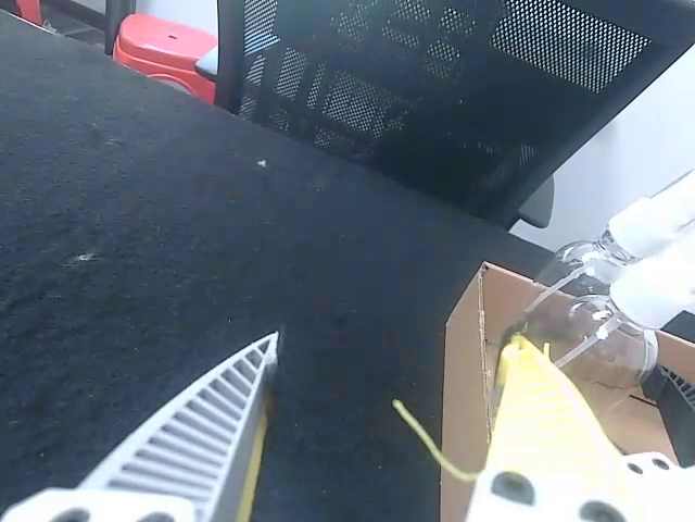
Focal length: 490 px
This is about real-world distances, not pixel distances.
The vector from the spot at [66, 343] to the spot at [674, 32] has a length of four hundred ninety-eight millimetres.
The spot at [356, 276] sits three hundred nine millimetres from the camera.
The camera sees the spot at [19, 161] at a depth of two hundred eighty-five millimetres.
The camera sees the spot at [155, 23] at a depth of one thousand two hundred eight millimetres.
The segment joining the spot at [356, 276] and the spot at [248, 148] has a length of one hundred forty-one millimetres.
